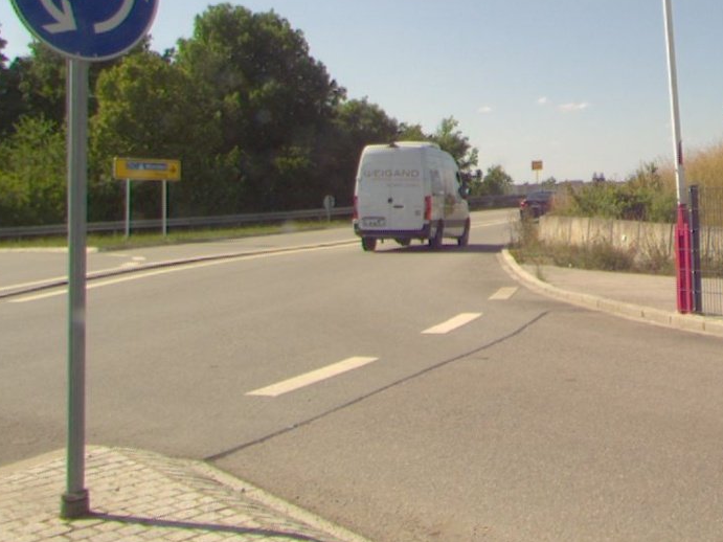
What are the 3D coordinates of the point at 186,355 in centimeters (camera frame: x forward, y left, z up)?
(941, 141, -66)

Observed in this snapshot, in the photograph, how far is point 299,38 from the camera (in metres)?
69.3

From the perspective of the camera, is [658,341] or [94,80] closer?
[658,341]

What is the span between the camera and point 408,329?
34.6ft

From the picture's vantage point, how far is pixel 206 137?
179ft

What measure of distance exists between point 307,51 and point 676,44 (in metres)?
62.2

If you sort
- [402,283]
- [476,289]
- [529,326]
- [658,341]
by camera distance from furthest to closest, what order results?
1. [402,283]
2. [476,289]
3. [529,326]
4. [658,341]

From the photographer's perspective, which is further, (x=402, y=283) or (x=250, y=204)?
(x=250, y=204)

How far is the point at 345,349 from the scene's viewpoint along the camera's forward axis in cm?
931

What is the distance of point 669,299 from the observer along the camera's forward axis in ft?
39.5

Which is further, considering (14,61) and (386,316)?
(14,61)

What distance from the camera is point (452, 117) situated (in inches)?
2868

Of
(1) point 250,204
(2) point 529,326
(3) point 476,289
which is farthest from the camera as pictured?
(1) point 250,204

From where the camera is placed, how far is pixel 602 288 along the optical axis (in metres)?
13.7

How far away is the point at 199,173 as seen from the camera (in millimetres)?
52560

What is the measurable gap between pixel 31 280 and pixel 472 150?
5749 centimetres

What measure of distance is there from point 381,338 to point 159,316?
11.0ft

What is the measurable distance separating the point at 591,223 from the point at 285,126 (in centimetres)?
4799

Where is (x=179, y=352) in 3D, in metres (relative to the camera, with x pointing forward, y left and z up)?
(9.54, 1.49, -0.65)

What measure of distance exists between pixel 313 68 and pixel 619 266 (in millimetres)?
53580

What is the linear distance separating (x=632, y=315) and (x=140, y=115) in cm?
4547

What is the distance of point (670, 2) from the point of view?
10.2 meters

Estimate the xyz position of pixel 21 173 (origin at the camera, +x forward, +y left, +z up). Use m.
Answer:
(49.97, 14.52, 4.32)
